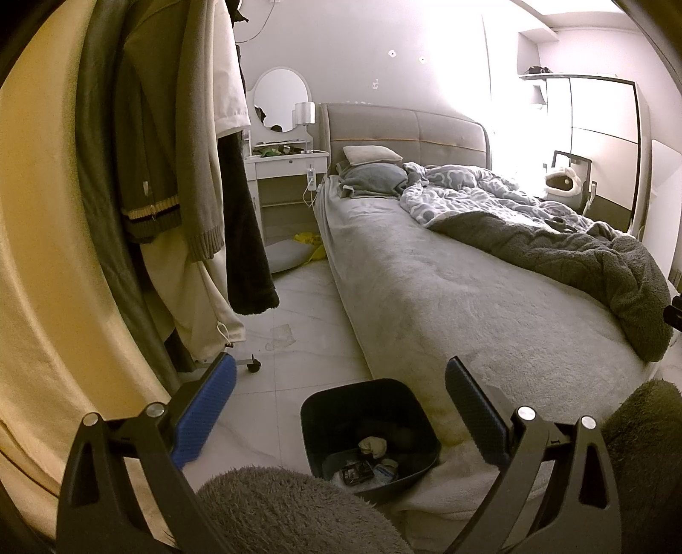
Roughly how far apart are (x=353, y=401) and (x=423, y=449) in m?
0.179

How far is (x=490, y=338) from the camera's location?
359 mm

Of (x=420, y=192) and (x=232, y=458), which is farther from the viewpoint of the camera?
(x=420, y=192)

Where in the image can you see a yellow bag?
(315, 242)

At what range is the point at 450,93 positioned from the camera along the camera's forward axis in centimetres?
173.8

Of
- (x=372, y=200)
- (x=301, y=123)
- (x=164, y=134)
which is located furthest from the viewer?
(x=301, y=123)

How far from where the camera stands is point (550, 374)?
266mm

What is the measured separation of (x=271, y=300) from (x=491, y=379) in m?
0.576

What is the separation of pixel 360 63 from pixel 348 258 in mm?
1736

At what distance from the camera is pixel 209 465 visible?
52.9 centimetres

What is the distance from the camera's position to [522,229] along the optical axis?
584 mm

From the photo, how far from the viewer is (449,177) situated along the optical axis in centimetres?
150.0

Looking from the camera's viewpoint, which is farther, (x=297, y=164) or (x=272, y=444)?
(x=297, y=164)

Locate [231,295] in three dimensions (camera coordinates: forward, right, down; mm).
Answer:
(671, -291, 36)

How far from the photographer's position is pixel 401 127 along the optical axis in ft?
5.585

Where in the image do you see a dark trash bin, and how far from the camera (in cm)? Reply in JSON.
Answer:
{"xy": [370, 439], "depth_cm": 57.5}

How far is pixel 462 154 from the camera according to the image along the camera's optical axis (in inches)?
72.60

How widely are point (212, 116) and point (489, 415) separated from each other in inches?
20.93

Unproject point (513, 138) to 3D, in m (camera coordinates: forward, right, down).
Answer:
(1.892, 1.748, -1.441)
